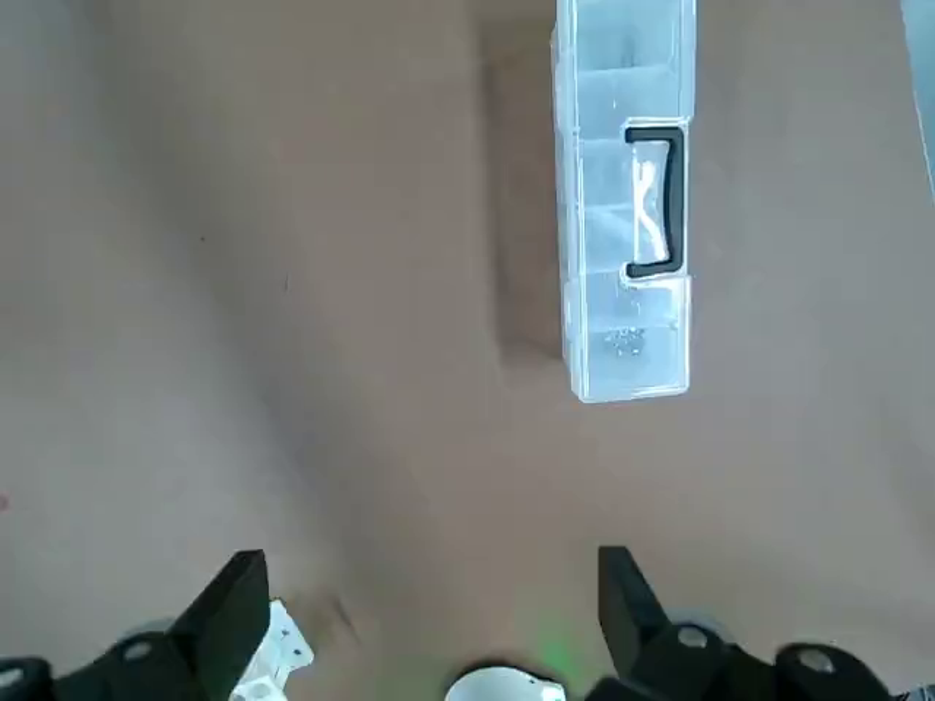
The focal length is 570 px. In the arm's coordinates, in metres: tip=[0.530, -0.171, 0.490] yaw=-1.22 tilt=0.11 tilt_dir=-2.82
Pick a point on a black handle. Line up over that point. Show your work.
Black handle: at (674, 189)
Spot straight below the gripper: (464, 303)
Gap right in the picture ≈ 0.184 m
Gap up in the picture ≈ 0.115 m
Picture right, in the arm's axes = (cos(yaw), sin(yaw)) = (cos(-1.22), sin(-1.22)) = (0.344, -0.939)
Picture up, in the arm's axes = (-sin(yaw), cos(yaw)) = (0.939, 0.344)
Move = gap right * picture right + gap up * picture up = 0.184 * (0.344, -0.939) + 0.115 * (0.939, 0.344) = (0.171, -0.133) m
Goal = tip + move = (0.530, -0.171) + (0.171, -0.133) = (0.701, -0.304) m
Distance to move = sqrt(0.171^2 + (-0.133)^2) = 0.217 m
Lined up before moving (within 0.02 m)? 0.217 >= 0.02, so no
